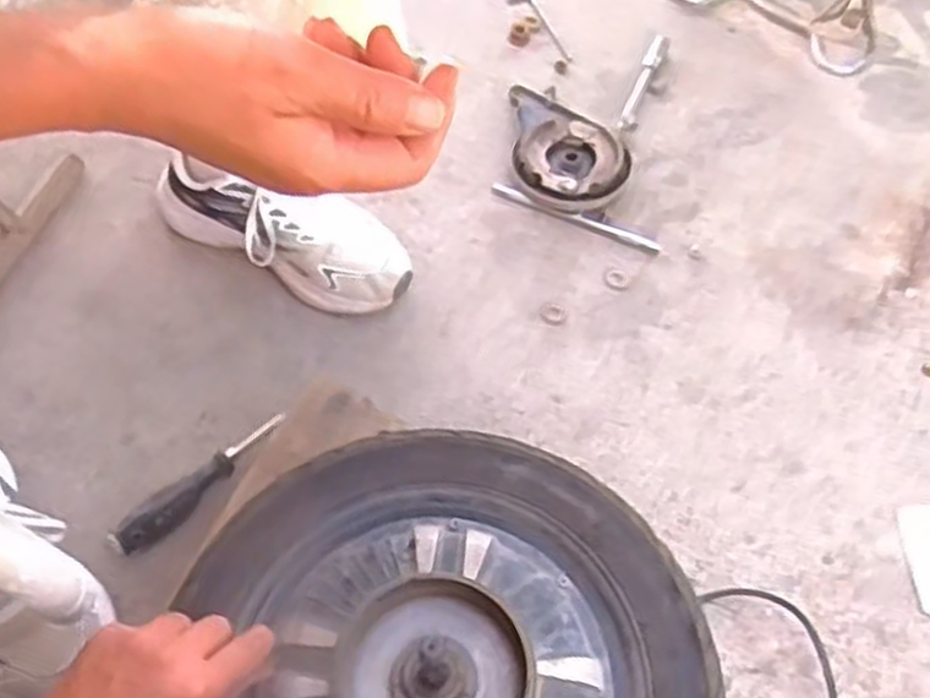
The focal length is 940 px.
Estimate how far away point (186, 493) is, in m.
0.78
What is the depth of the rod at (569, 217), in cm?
96.2
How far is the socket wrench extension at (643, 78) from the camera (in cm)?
105.7
